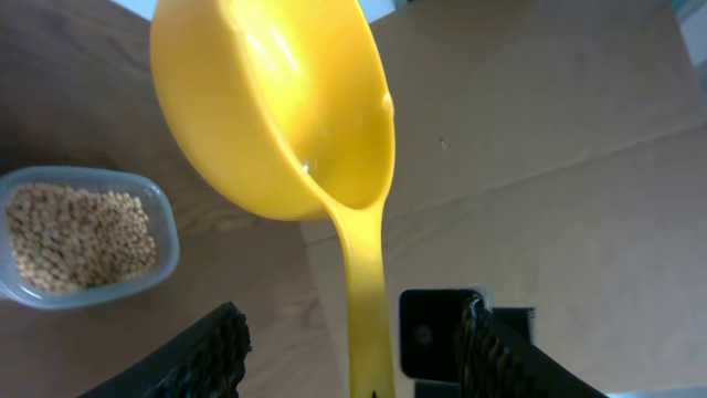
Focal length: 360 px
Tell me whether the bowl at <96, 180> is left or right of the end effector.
Confirmed: left.
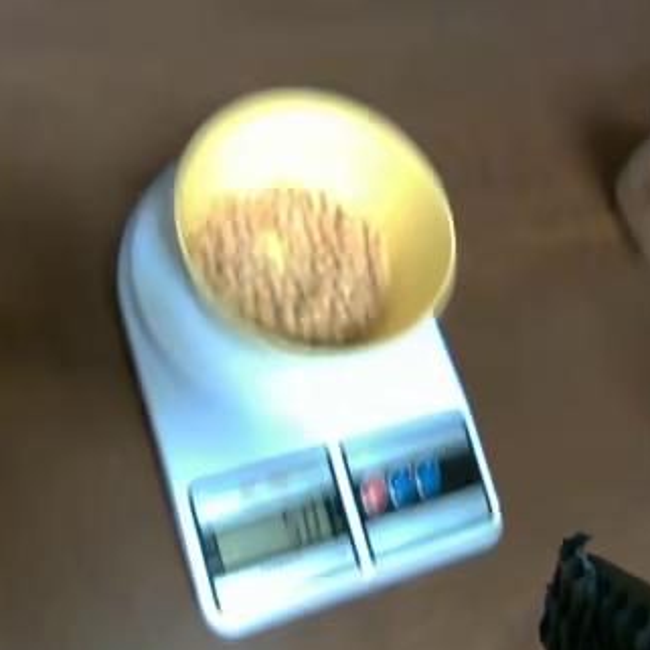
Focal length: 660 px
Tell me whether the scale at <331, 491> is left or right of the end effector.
Confirmed: right.
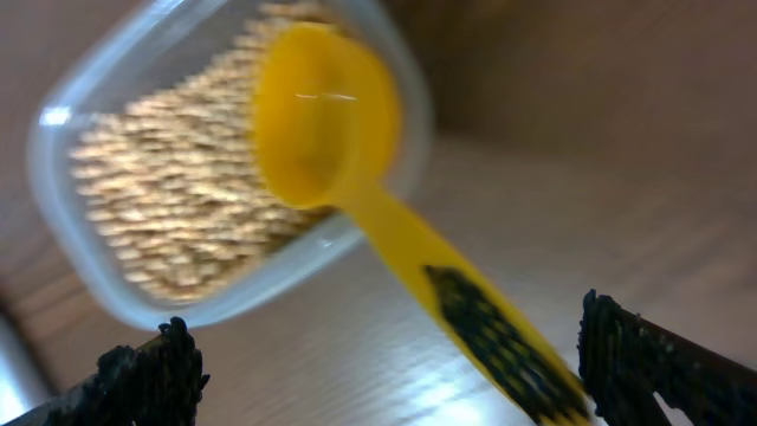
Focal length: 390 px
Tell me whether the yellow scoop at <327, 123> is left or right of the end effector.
Confirmed: left.
